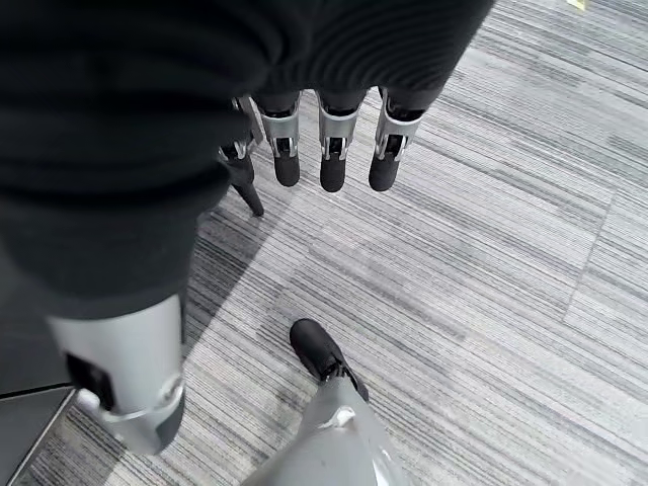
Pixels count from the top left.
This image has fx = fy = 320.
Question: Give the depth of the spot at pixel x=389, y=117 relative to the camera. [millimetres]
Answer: 126 millimetres.

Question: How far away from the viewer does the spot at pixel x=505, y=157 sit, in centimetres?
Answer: 65.4 centimetres.

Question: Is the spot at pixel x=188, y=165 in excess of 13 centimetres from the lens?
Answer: Nope.

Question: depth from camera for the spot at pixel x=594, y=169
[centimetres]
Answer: 62.8 centimetres.

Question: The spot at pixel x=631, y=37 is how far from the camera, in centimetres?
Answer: 70.9 centimetres.

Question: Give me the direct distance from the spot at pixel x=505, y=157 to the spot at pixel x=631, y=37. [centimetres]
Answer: 45.6 centimetres.

